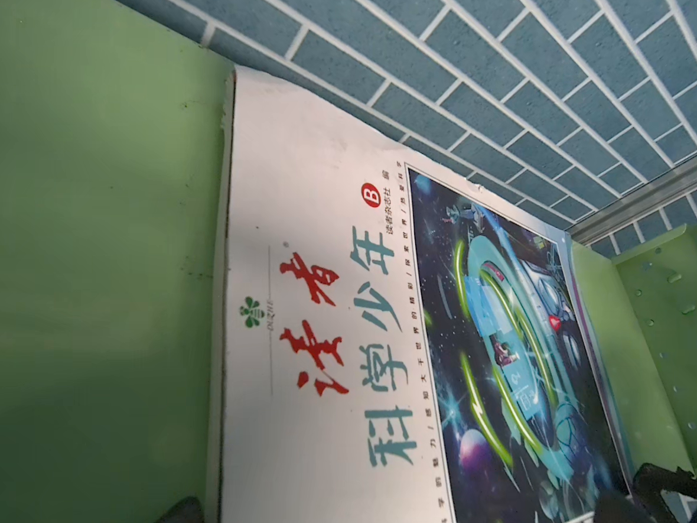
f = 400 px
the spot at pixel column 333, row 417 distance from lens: 4.9 inches
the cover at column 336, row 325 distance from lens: 5.5 inches
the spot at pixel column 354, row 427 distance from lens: 5.0 inches
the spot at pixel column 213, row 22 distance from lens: 13.6 inches
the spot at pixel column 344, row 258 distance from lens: 6.1 inches
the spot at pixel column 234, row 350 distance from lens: 4.5 inches
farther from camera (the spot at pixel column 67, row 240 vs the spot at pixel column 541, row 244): the spot at pixel column 541, row 244
